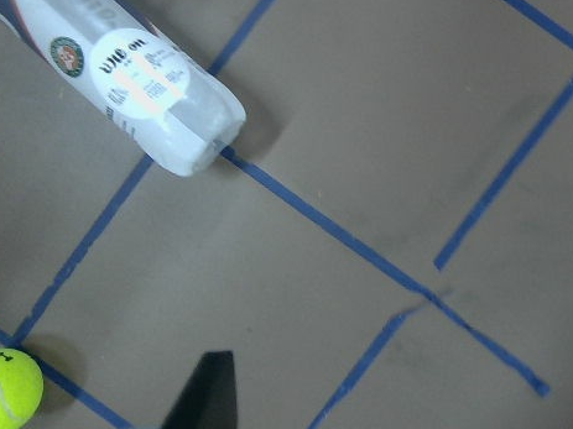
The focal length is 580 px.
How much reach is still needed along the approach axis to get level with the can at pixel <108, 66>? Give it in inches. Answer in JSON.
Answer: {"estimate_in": 9.6}
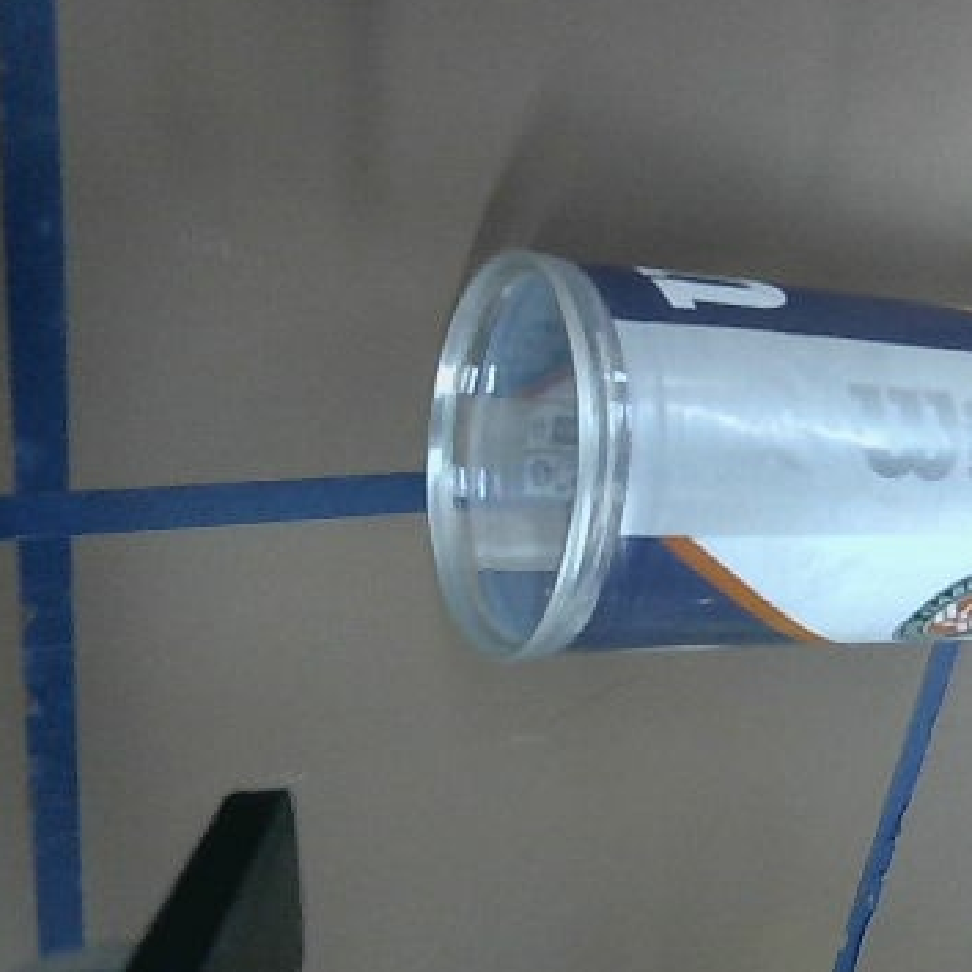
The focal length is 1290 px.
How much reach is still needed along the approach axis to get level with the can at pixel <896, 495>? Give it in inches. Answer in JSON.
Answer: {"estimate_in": 3.4}
